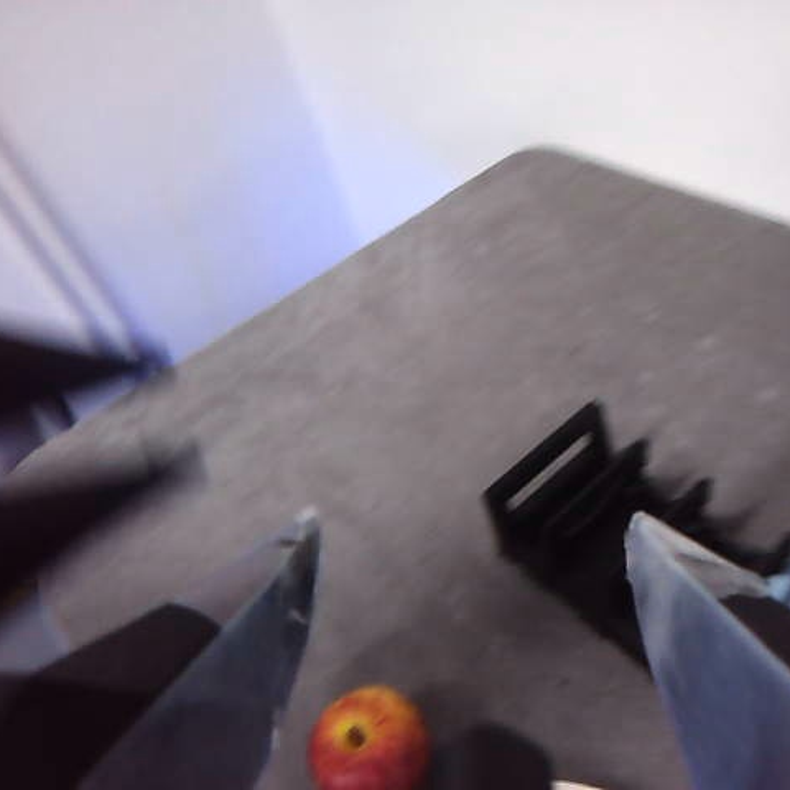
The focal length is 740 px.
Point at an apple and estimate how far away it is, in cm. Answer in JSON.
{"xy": [371, 741], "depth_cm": 43.1}
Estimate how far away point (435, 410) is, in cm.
69.6
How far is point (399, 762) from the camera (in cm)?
43.0
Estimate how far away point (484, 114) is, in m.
1.070
